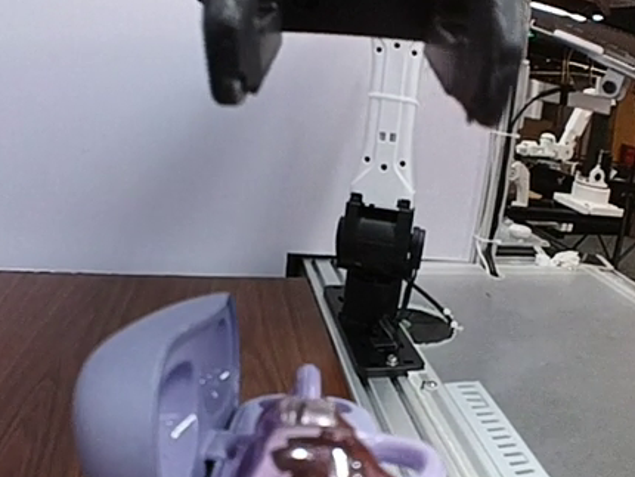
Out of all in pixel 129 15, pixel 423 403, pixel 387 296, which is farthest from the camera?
pixel 129 15

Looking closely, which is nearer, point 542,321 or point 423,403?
point 423,403

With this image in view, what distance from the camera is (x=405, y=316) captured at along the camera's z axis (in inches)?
22.72

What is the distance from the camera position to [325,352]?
507 mm

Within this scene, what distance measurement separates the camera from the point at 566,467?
34.1 centimetres

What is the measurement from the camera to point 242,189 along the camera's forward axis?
692mm

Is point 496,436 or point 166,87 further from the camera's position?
point 166,87

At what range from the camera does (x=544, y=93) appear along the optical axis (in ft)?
2.316

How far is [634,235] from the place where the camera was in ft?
12.267

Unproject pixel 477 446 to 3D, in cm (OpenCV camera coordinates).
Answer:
(13.3, 17.0, 37.1)

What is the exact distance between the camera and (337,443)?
0.062 meters

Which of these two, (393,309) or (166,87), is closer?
(393,309)

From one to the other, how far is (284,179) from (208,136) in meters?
0.122

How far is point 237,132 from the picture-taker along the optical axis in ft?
2.184

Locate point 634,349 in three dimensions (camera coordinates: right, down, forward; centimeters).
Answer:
(40.1, 13.7, 53.1)

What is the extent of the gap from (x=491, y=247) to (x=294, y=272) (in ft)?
1.047

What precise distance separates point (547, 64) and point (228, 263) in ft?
1.911

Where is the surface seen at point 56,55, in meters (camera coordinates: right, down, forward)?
(-0.359, -0.257, 0.592)

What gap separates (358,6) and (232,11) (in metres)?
0.077

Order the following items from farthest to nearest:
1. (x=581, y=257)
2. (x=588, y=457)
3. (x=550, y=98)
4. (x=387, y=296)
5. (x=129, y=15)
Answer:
(x=581, y=257) → (x=550, y=98) → (x=129, y=15) → (x=387, y=296) → (x=588, y=457)

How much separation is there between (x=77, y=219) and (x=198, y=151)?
207 mm

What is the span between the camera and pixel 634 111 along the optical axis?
11.063 ft

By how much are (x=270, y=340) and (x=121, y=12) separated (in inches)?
18.62
